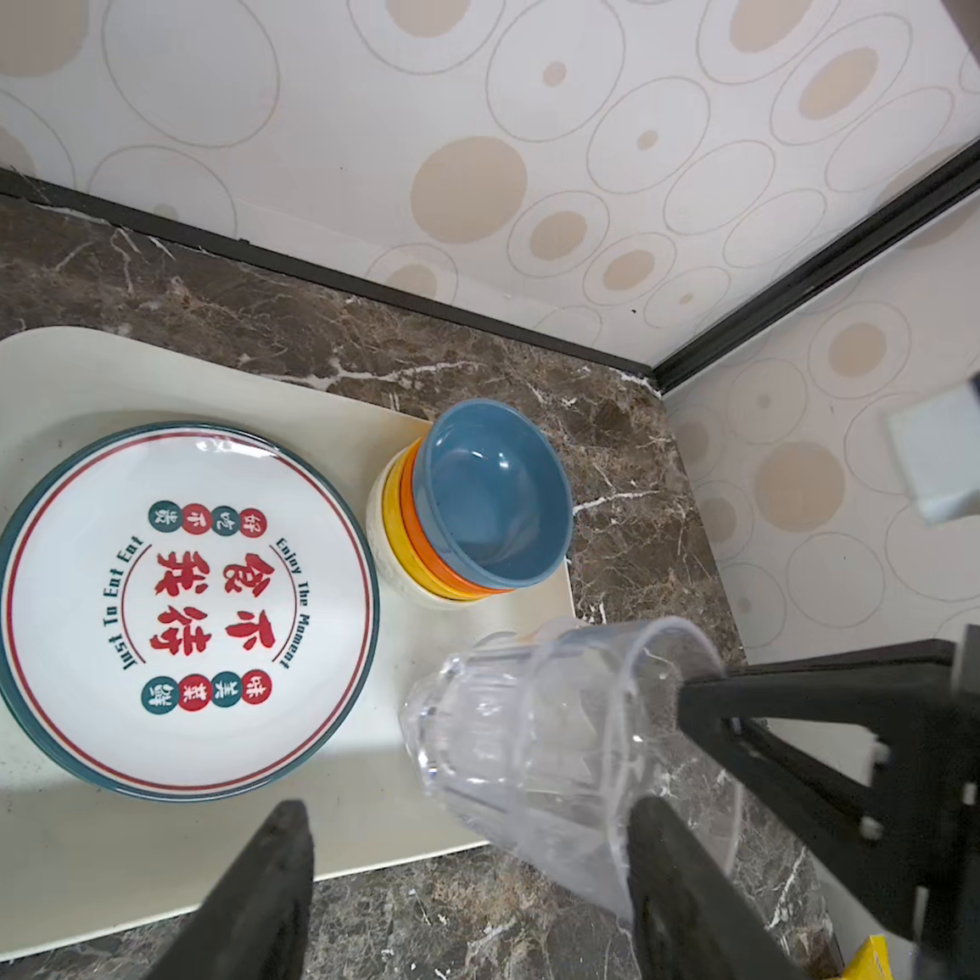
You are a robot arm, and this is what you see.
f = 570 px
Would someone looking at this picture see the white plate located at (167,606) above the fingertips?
yes
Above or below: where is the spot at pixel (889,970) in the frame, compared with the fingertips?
below
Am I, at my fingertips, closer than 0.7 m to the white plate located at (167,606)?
yes
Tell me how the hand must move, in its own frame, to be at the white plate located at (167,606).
0.166 m to the left / 0.101 m down / 0.204 m forward
